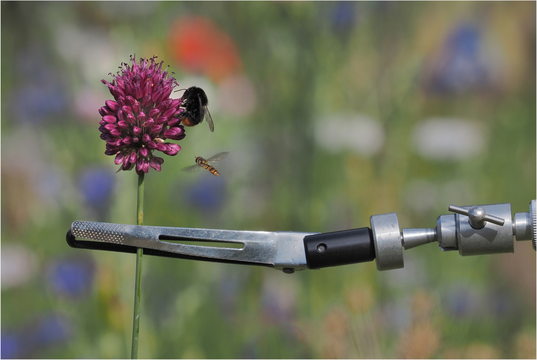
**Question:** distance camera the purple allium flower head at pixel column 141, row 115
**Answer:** 0.218 metres

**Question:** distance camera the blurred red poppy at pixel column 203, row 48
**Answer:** 0.432 metres

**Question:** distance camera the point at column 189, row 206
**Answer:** 0.426 metres

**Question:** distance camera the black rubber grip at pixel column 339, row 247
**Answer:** 0.222 metres

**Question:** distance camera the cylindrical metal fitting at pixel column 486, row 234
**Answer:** 0.217 metres

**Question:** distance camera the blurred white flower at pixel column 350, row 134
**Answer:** 0.436 metres

